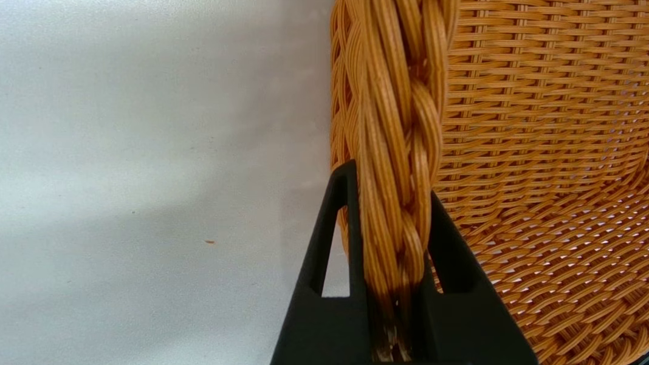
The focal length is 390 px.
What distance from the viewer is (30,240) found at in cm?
12.6

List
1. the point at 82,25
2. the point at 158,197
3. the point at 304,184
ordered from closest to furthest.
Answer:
the point at 82,25
the point at 158,197
the point at 304,184

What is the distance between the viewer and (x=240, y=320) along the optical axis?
17.4cm

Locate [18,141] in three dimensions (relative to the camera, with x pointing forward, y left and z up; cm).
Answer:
(11.6, 8.6, 1.2)

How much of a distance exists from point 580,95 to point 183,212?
0.657 ft

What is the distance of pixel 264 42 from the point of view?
136 millimetres

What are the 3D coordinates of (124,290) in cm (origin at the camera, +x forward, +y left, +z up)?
(14.5, 7.2, -3.9)

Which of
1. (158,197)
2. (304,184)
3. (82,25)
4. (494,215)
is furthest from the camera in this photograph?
(494,215)

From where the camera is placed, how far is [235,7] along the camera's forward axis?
0.128 meters

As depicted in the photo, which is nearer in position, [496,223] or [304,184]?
[304,184]

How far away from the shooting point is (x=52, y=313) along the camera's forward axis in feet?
0.450

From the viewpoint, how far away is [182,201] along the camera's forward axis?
0.143 meters

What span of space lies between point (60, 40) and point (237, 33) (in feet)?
0.160

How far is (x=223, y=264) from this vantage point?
160mm

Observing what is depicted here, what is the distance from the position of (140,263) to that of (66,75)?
0.067 meters

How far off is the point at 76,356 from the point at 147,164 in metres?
0.078

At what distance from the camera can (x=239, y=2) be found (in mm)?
128

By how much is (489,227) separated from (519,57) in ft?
0.281

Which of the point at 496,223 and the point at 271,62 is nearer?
the point at 271,62

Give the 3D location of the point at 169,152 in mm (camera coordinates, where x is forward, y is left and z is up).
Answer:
(135, 52, 10)

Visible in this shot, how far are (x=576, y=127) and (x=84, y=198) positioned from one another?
9.12 inches

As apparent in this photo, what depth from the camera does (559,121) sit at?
0.635ft

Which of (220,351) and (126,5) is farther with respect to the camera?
(220,351)
